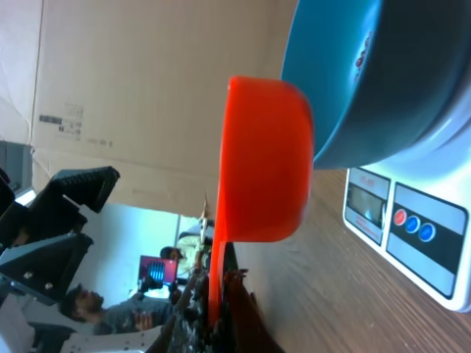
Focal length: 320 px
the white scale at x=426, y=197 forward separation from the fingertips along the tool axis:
108 millimetres
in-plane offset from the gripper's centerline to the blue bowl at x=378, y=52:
right: 66 millimetres, up: 62 millimetres
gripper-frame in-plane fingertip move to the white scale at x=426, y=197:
right: 129 millimetres, down: 26 millimetres
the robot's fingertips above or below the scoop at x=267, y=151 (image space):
below
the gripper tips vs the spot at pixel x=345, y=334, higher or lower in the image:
higher
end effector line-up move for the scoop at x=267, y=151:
right: 13 millimetres, up: 38 millimetres
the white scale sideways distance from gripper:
right: 129 millimetres
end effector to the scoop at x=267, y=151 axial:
18 millimetres
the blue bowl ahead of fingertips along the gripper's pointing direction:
75 millimetres
